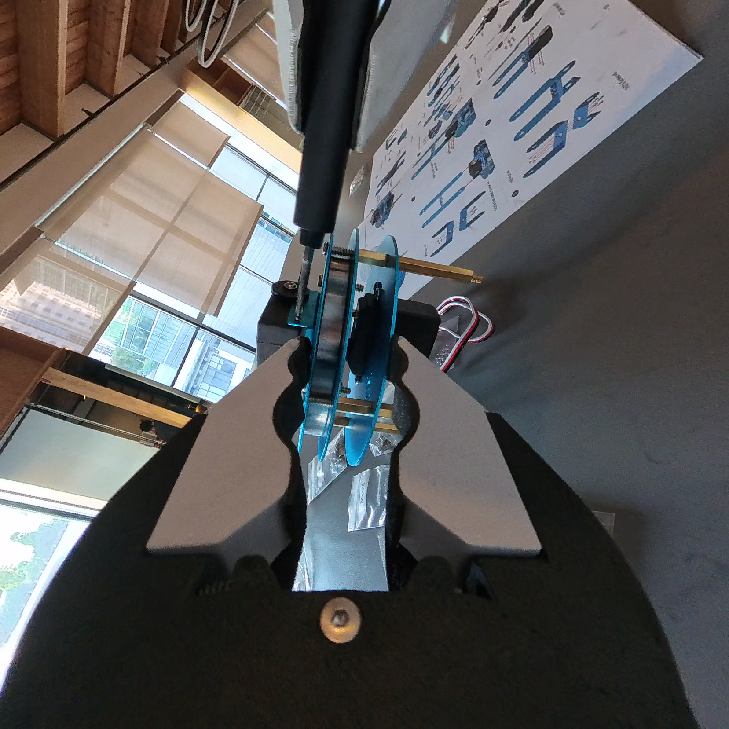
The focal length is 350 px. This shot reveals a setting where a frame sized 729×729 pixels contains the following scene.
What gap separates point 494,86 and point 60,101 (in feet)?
16.07

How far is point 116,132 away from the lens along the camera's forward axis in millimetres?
4123

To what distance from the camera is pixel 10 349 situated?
2.56 meters

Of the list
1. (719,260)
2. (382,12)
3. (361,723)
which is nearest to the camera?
(361,723)

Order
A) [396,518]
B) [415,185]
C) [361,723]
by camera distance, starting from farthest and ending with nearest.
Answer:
[415,185], [396,518], [361,723]

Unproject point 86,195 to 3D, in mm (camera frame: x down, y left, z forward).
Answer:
(-1765, 2939, 3664)

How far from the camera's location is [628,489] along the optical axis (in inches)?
5.02

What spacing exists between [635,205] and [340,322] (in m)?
0.15

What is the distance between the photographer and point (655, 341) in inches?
5.59

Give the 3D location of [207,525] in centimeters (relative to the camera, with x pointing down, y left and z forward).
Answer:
(3.1, 3.0, 6.5)

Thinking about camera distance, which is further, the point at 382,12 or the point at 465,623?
the point at 382,12

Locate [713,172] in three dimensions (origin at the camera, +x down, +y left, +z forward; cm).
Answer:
(-7.7, -14.1, 15.2)

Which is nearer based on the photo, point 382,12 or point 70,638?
point 70,638

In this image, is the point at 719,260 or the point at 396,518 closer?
the point at 396,518

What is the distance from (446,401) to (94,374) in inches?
134.92

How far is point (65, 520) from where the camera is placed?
2583 millimetres

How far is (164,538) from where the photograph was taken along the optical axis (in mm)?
62

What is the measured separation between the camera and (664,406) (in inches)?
5.12

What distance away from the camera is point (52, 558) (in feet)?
8.02

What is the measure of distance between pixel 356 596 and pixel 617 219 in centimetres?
20.5

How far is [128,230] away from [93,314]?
114.7 cm

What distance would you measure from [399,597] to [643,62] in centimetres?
29.4

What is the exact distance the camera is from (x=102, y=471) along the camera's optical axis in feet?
8.85
